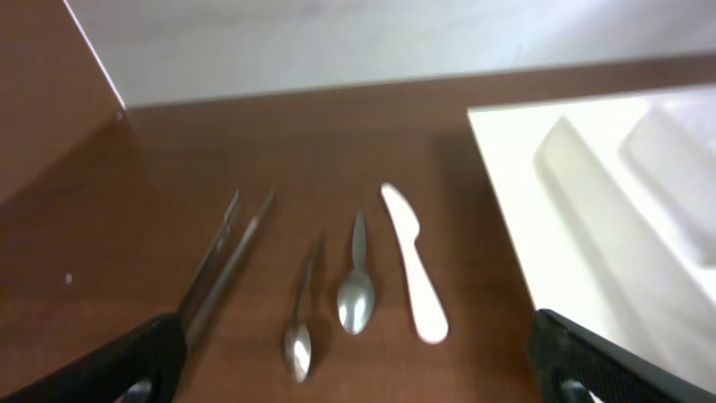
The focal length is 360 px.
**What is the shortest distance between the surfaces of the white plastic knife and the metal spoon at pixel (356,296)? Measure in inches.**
1.0

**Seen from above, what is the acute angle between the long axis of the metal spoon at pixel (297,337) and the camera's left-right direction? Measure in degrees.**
90

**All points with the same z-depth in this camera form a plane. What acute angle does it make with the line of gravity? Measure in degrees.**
40

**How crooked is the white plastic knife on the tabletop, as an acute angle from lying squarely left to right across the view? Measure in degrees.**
84

